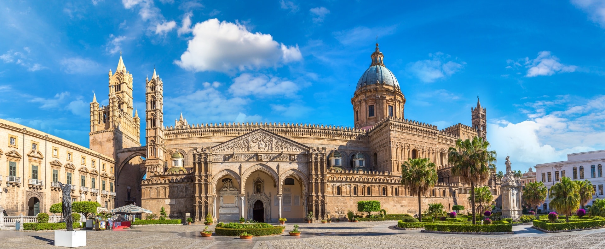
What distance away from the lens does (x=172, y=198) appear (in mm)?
56875

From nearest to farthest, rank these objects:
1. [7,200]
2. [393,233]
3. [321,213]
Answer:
[393,233] → [7,200] → [321,213]

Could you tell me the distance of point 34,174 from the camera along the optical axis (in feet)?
153

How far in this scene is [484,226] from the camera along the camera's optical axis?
108 ft

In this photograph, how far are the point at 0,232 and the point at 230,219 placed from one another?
2743cm

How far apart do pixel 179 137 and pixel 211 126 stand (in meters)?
5.08

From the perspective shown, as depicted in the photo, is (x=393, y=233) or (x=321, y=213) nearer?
(x=393, y=233)

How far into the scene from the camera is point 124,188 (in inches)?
2768

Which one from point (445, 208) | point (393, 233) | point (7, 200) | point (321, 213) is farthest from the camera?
point (445, 208)

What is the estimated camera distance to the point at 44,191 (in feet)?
157

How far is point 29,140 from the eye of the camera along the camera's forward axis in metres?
46.6

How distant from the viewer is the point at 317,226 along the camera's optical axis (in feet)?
153

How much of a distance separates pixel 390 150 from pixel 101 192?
39.9m

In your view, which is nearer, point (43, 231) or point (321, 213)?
point (43, 231)

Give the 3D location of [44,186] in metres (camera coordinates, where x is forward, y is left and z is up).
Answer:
(47.88, 26.94, -6.48)

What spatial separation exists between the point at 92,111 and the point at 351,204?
43.7m

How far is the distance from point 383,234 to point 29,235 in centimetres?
2441

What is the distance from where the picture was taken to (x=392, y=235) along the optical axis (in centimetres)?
3312

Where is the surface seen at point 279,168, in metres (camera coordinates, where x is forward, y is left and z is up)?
(55.31, 2.72, -5.24)

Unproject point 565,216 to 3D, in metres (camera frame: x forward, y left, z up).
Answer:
(49.72, -28.46, -10.00)

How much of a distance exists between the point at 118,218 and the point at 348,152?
3678cm

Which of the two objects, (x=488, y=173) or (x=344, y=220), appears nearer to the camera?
(x=488, y=173)

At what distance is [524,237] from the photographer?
2989cm
